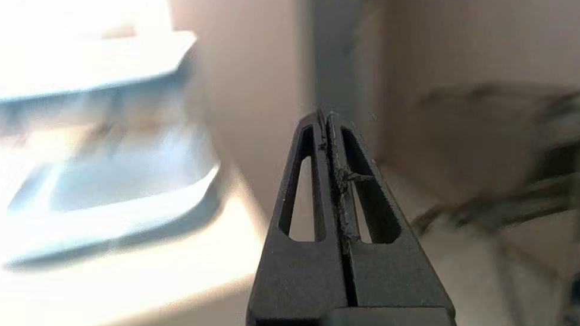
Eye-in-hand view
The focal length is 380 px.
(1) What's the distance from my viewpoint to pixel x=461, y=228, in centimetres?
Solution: roughly 194.8 centimetres
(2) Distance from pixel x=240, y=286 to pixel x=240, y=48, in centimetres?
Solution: roughly 73.5 centimetres
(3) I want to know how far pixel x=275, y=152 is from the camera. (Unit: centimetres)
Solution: roughly 121.3 centimetres
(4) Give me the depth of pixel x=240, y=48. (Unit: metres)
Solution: roughly 1.066 metres
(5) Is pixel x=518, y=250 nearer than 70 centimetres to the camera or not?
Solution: no
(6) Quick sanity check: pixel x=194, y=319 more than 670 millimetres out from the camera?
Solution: no
